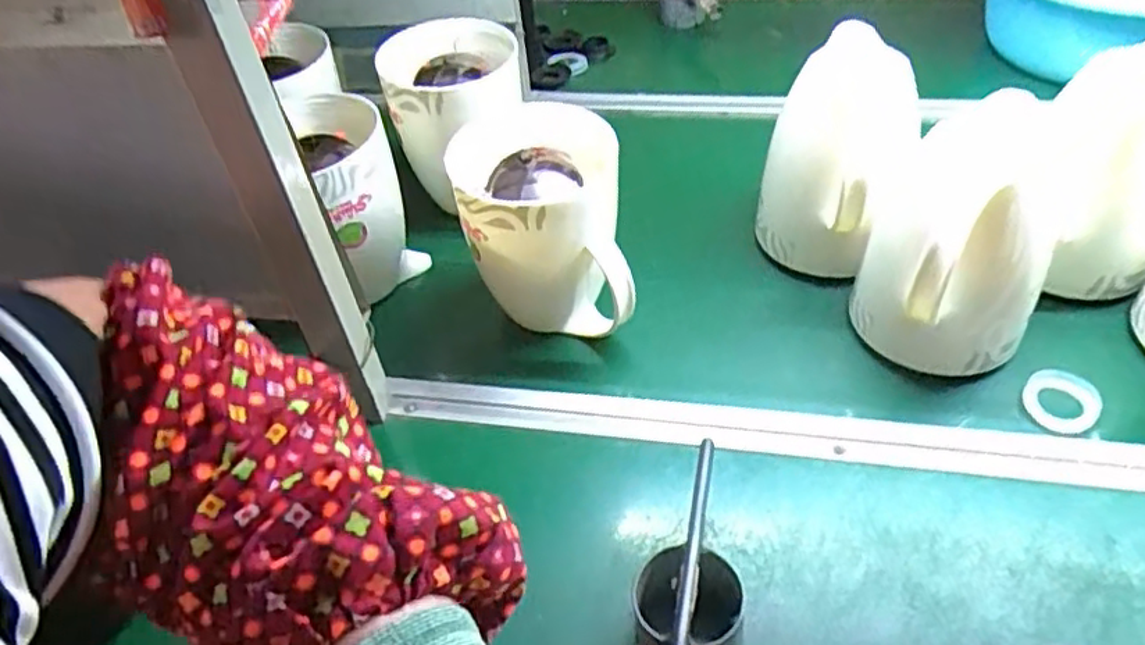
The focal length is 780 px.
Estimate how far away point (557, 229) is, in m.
0.637
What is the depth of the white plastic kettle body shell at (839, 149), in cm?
72.7
